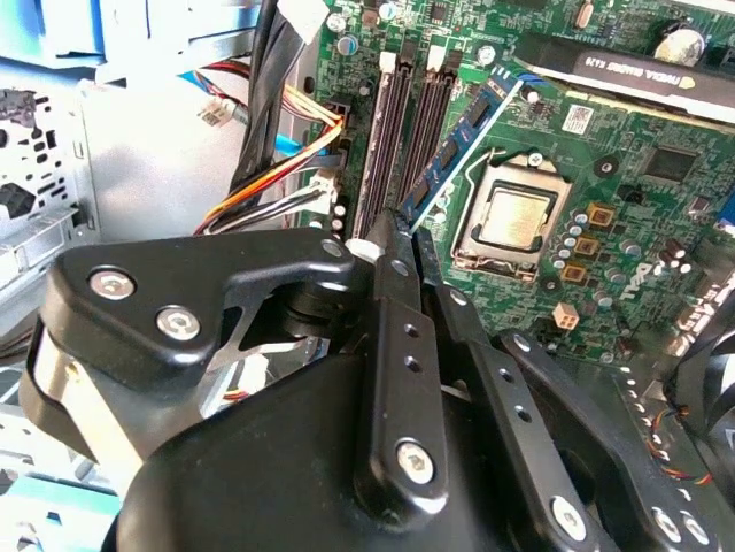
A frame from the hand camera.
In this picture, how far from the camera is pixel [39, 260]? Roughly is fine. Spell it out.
Two hundred sixty-eight millimetres
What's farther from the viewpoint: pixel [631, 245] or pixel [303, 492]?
Pixel [631, 245]
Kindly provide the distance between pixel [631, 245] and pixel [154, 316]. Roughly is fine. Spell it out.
Two hundred fifty-two millimetres
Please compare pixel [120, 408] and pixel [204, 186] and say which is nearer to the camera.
Pixel [120, 408]
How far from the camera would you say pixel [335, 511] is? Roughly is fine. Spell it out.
Sixty-three millimetres
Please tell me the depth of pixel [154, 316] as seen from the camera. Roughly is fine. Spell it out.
Seventy-five millimetres
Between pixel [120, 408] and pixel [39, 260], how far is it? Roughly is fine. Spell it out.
Two hundred fifty-two millimetres
